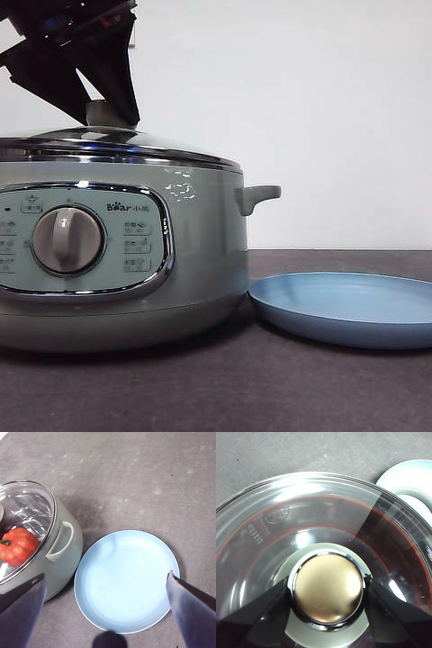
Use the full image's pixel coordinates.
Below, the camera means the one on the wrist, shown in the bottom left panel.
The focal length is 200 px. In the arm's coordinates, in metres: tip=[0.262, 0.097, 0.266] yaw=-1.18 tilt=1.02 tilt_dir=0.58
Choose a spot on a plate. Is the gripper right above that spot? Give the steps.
Plate: pixel (126, 580)
Where the gripper would land: (148, 642)
Offset right in the picture ≈ -0.031 m
Offset up in the picture ≈ 0.107 m
Picture right, in the arm's axes = (cos(yaw), sin(yaw)) = (cos(-1.18), sin(-1.18)) = (0.381, -0.925)
Picture up, in the arm's axes = (-sin(yaw), cos(yaw)) = (0.925, 0.381)
Move = offset right · picture right + offset up · picture up = -0.031 · (0.381, -0.925) + 0.107 · (0.925, 0.381) = (0.087, 0.069) m
Target = tip + move = (0.262, 0.097) + (0.087, 0.069) = (0.349, 0.166) m
Length of the move = √(0.087² + 0.069²) = 0.111 m
Lined up (within 0.02 m)? 0.111 ≥ 0.02, so no
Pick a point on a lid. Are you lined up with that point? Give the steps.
Lid: pixel (26, 508)
Where the gripper would land: (148, 642)
Offset right in the picture ≈ -0.238 m
Offset up in the picture ≈ 0.269 m
Picture right, in the arm's axes = (cos(yaw), sin(yaw)) = (cos(-1.18), sin(-1.18)) = (0.381, -0.925)
Picture up, in the arm's axes = (-sin(yaw), cos(yaw)) = (0.925, 0.381)
Move = offset right · picture right + offset up · picture up = -0.238 · (0.381, -0.925) + 0.269 · (0.925, 0.381) = (0.158, 0.323) m
Target = tip + move = (0.262, 0.097) + (0.158, 0.323) = (0.420, 0.420) m
Length of the move = √(0.158² + 0.323²) = 0.360 m
Lined up (within 0.02 m)? 0.360 ≥ 0.02, so no
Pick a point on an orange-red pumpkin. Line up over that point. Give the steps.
Orange-red pumpkin: pixel (17, 545)
Where the gripper would land: (148, 642)
Offset right in the picture ≈ -0.223 m
Offset up in the picture ≈ 0.162 m
Picture right, in the arm's axes = (cos(yaw), sin(yaw)) = (cos(-1.18), sin(-1.18)) = (0.381, -0.925)
Picture up, in the arm's axes = (-sin(yaw), cos(yaw)) = (0.925, 0.381)
Move = offset right · picture right + offset up · picture up = -0.223 · (0.381, -0.925) + 0.162 · (0.925, 0.381) = (0.065, 0.268) m
Target = tip + move = (0.262, 0.097) + (0.065, 0.268) = (0.327, 0.365) m
Length of the move = √(0.065² + 0.268²) = 0.276 m
Lined up already (within 0.02 m)? 0.276 ≥ 0.02, so no
